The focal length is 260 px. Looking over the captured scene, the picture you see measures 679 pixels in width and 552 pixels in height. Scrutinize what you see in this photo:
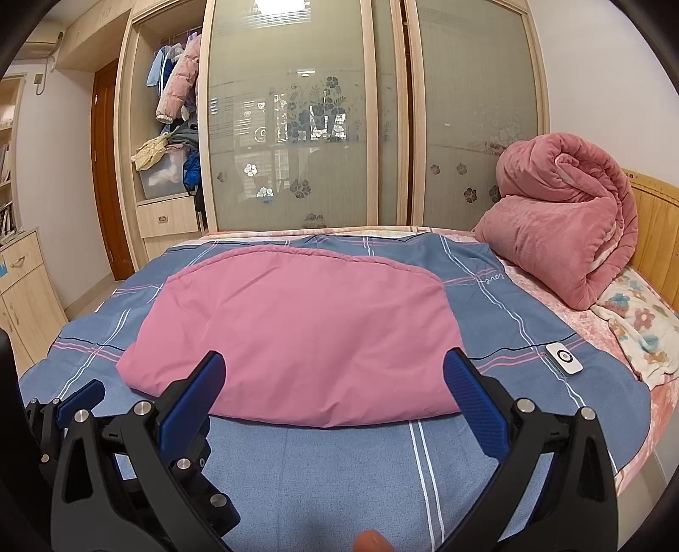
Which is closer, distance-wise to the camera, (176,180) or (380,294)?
(380,294)

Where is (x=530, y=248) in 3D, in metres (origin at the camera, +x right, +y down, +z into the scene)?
(0.604, -0.092, 0.648)

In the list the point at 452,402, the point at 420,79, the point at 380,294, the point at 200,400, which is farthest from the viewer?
the point at 420,79

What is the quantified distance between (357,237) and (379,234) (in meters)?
0.121

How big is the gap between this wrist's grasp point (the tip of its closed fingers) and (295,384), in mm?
213

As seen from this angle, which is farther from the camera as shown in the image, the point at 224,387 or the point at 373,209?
the point at 373,209

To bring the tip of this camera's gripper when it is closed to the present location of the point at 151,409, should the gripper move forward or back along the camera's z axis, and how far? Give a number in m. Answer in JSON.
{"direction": "back", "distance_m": 0.068}

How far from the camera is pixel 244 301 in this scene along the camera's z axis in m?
0.403

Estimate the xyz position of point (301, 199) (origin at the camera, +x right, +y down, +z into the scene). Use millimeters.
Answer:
(-159, -364, 1168)

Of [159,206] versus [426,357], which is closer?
[426,357]

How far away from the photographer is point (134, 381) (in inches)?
11.57

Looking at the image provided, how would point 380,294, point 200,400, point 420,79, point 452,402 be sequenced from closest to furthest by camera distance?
1. point 200,400
2. point 452,402
3. point 380,294
4. point 420,79

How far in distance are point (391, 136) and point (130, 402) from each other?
128.4 centimetres

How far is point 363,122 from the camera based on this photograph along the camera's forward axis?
1.010 m

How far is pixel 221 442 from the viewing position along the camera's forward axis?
273mm

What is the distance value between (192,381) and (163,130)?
189.8 cm

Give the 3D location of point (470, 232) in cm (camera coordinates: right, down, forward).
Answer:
(64.8, -21.9, 113.4)

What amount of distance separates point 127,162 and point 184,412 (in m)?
1.650

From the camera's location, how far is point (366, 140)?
1.045m

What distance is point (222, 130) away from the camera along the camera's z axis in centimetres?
99.7

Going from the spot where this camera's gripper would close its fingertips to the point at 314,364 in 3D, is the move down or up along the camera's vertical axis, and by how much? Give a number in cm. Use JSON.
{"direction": "down", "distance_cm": 7.4}

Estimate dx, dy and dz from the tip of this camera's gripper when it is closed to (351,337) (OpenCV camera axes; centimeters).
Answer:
(2.1, 4.4, 22.5)

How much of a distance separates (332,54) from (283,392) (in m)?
1.260

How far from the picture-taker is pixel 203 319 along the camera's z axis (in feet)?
1.314

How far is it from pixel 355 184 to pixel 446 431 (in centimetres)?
106.2

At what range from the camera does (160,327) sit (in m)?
0.378

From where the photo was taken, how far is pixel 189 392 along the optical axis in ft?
0.250
